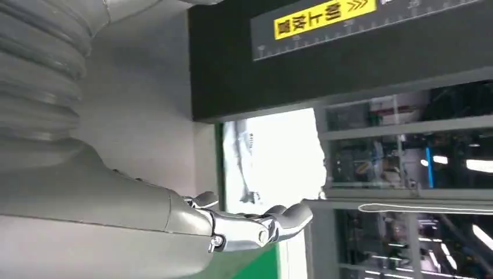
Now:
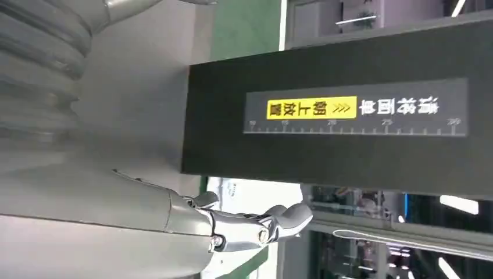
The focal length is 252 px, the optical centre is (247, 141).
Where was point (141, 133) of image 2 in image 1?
[145, 75]
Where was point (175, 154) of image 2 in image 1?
[184, 98]
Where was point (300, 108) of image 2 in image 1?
[310, 18]
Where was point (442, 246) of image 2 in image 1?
[475, 208]
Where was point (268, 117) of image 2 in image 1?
[277, 37]
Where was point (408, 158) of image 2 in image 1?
[445, 36]
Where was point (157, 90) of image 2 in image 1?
[156, 31]
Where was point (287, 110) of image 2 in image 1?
[297, 24]
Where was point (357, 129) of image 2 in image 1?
[380, 22]
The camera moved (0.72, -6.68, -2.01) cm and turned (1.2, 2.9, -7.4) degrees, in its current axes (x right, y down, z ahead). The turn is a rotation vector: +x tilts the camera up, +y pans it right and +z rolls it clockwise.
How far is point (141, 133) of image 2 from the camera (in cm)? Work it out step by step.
In image 1: (145, 75)
Lens distortion: small
Without the rotation = (145, 75) rotated by (-1.2, -2.9, 7.4) degrees = (140, 66)
Shift in y = 66 - 133 = -67 px
Pixels from centre = 66 - 141 = -75 px
Depth = (focal length * move down - pixels from centre * move ahead) / shift = (252 * (-6.68) - (-75) * (-2.01)) / (-67) = (-1683.36 - 150.75) / (-67) = -1834.11 / (-67) = 27.4 cm
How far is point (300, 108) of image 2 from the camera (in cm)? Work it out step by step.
In image 1: (310, 18)
Lens distortion: small
Without the rotation = (310, 18) rotated by (-1.2, -2.9, 7.4) degrees = (311, 34)
Shift in y = 34 - 108 = -74 px
Pixels from centre = 34 - 141 = -107 px
Depth = (focal length * move down - pixels from centre * move ahead) / shift = (252 * (-6.68) - (-107) * (-2.01)) / (-74) = (-1683.36 - 215.07) / (-74) = -1898.43 / (-74) = 25.7 cm
